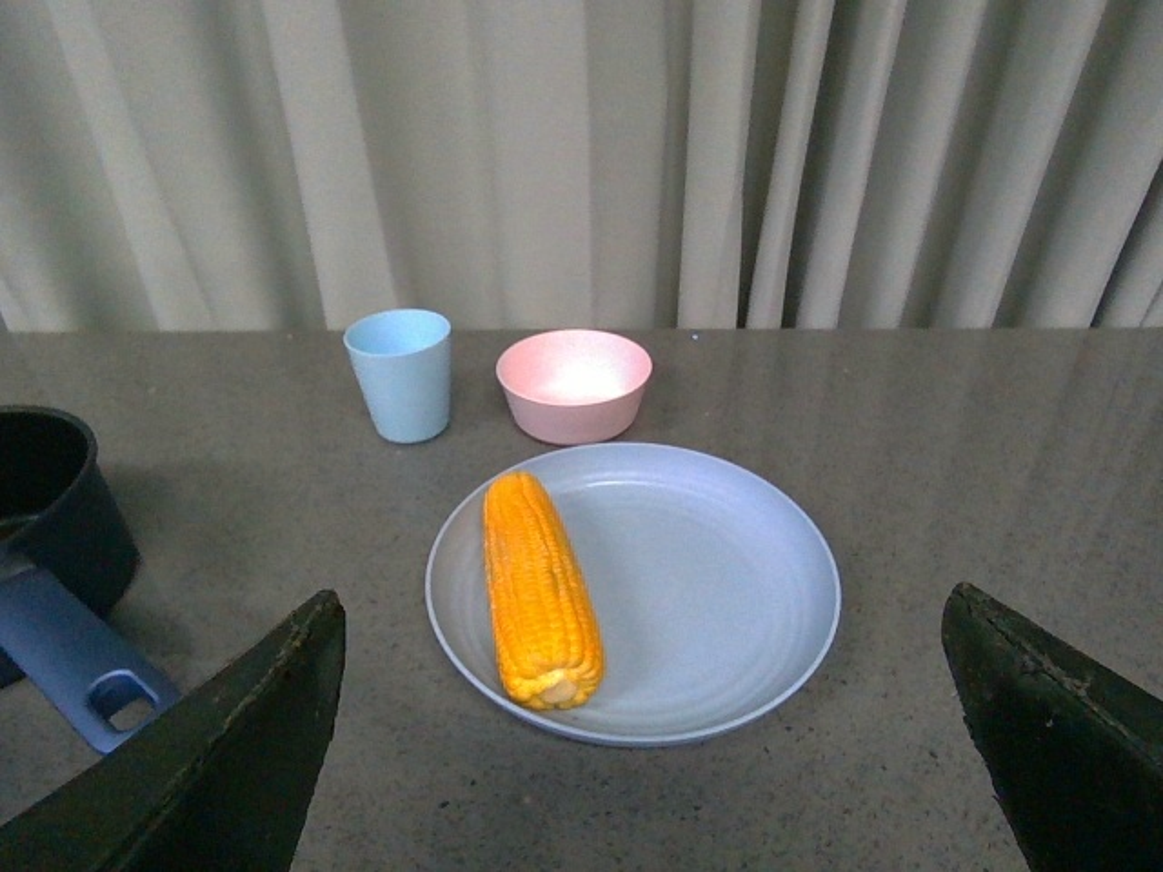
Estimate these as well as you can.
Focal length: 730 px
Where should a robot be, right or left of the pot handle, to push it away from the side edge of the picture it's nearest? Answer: Left.
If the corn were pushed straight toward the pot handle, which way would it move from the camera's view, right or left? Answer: Left.
